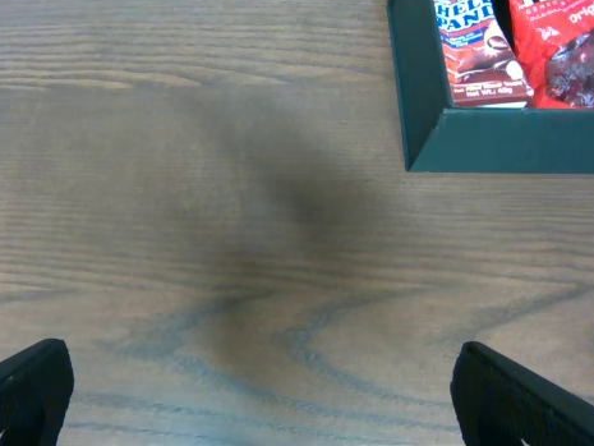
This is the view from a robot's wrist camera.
How far laterally do the gripper fingers have to travel to be aligned with the red snack bag at x=571, y=41?
It comes to 0.238 m to the right.
Which way is the box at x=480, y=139 from the gripper, left or right?
Pretty sure it's right.
how far ahead along the gripper direction is the red snack bag at x=571, y=41
0.270 m more.
vertical offset of the red snack bag at x=571, y=41 from the tool axis in the tool frame?
Just 0.055 m up.
